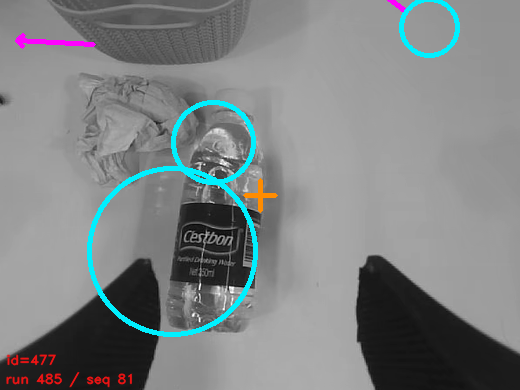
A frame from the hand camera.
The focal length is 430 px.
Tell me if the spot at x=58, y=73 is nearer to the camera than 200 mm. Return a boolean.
False
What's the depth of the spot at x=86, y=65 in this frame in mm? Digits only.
376
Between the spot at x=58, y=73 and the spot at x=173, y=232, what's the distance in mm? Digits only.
176
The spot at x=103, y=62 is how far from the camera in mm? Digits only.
377
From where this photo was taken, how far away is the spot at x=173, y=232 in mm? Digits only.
345
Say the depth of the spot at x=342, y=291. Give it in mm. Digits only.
334
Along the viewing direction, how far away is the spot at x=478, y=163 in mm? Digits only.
355
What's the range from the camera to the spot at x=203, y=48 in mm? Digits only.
338
